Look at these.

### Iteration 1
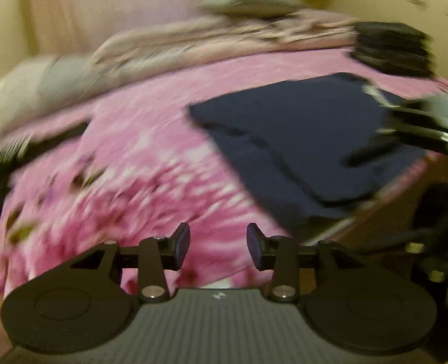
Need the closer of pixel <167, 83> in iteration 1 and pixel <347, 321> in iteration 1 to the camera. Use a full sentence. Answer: Of pixel <167, 83> in iteration 1 and pixel <347, 321> in iteration 1, the one in front from the camera's view is pixel <347, 321> in iteration 1.
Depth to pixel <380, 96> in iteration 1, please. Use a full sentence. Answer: Along the camera's viewing axis, pixel <380, 96> in iteration 1 is 15.1 in out.

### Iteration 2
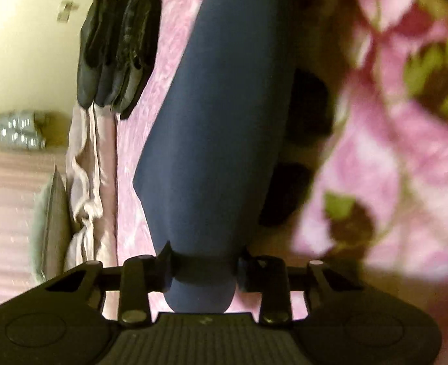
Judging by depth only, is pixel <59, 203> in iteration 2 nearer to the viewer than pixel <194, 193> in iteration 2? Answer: nope
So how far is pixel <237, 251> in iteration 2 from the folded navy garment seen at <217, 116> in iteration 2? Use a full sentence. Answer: The distance separating pixel <237, 251> in iteration 2 and the folded navy garment seen at <217, 116> in iteration 2 is roughly 2.6 in.
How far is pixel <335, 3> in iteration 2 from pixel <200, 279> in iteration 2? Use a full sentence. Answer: The Euclidean distance from pixel <335, 3> in iteration 2 to pixel <200, 279> in iteration 2 measures 7.8 in.
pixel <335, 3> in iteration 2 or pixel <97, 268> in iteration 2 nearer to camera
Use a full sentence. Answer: Comparing pixel <335, 3> in iteration 2 and pixel <97, 268> in iteration 2, the smaller distance from the camera belongs to pixel <97, 268> in iteration 2.
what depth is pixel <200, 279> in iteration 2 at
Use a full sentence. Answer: Along the camera's viewing axis, pixel <200, 279> in iteration 2 is 5.0 in out.
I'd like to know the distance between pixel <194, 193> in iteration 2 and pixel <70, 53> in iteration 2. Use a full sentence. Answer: The direct distance between pixel <194, 193> in iteration 2 and pixel <70, 53> in iteration 2 works out to 82.4 in.
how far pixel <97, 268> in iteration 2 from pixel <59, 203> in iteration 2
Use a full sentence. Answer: The direct distance between pixel <97, 268> in iteration 2 and pixel <59, 203> in iteration 2 works out to 29.7 in.
